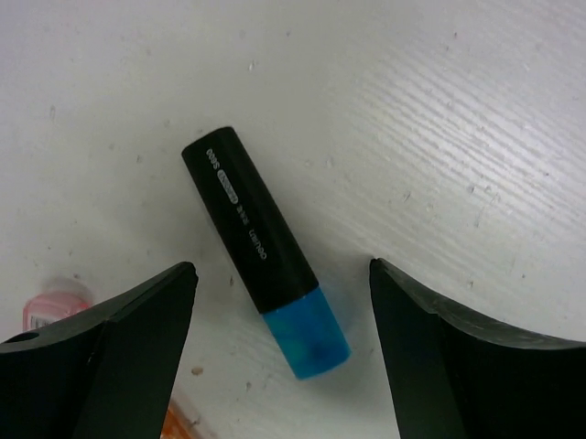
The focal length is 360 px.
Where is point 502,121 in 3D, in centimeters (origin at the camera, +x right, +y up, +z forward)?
(7.8, 3.8, 13.5)

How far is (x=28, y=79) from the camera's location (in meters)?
0.152

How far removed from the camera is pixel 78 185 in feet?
0.514

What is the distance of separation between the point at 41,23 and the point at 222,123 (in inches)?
3.41

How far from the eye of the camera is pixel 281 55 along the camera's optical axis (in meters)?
0.140

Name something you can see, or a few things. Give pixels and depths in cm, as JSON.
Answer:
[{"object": "pink marker", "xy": [58, 305], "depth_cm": 15.6}, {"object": "orange marker", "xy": [180, 423], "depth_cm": 16.6}, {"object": "blue-capped marker", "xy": [264, 253], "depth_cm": 13.8}]

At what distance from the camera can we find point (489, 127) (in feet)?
0.447

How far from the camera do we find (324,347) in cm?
14.1

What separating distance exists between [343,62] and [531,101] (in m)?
0.071

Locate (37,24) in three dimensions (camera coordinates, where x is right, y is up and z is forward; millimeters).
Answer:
(-106, 82, 148)

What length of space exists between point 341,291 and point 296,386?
0.049m

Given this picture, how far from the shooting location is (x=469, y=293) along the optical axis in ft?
0.480

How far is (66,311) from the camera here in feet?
0.510

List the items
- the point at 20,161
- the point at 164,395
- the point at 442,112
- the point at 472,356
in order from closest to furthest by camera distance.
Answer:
the point at 472,356 < the point at 164,395 < the point at 442,112 < the point at 20,161

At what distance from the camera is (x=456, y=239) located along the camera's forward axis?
0.144 m

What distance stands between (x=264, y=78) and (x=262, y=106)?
0.011 metres

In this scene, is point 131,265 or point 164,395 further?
point 131,265

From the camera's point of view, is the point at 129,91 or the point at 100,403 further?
the point at 129,91
